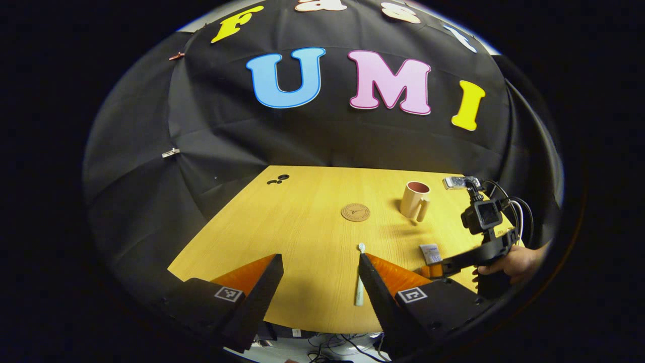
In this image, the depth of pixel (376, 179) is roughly 68.7 centimeters.
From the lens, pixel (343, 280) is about 26.9 centimeters away.
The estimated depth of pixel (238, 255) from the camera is 31.7 centimeters.
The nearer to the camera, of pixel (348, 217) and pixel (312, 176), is pixel (348, 217).
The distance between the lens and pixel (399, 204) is 50.0 centimeters.
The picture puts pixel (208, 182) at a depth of 67.5 centimeters.
